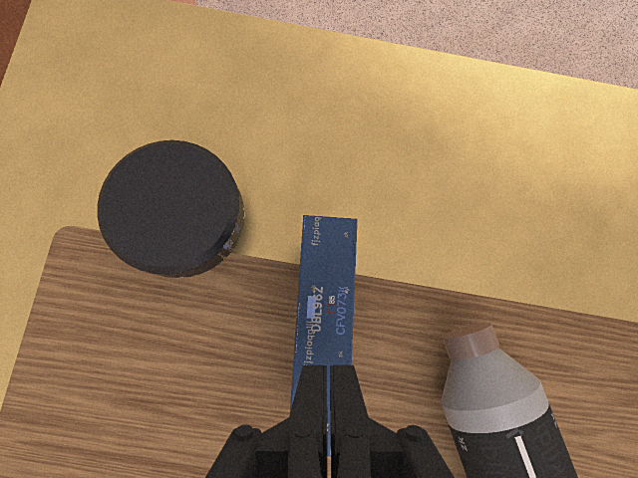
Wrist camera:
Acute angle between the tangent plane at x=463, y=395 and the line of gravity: 27 degrees
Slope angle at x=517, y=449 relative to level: 14 degrees
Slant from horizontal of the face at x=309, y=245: 0 degrees
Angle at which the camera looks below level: 79 degrees
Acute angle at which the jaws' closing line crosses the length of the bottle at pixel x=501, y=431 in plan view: 73 degrees
